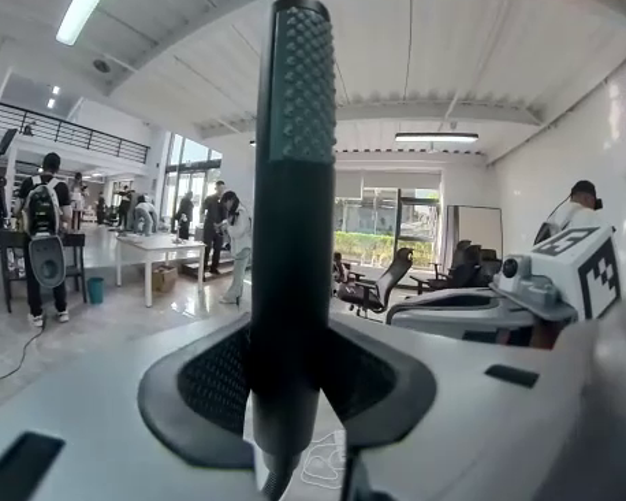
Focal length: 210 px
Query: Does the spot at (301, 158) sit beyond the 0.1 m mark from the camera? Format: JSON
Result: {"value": false}
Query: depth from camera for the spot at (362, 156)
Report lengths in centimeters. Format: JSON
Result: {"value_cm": 416.9}
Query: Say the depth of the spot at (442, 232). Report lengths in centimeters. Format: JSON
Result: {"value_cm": 402.0}
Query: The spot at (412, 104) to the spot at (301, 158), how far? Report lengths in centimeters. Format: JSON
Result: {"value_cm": 300.6}
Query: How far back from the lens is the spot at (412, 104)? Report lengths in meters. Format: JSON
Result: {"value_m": 2.126}
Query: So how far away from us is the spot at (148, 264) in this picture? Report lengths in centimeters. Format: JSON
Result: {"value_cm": 197.4}
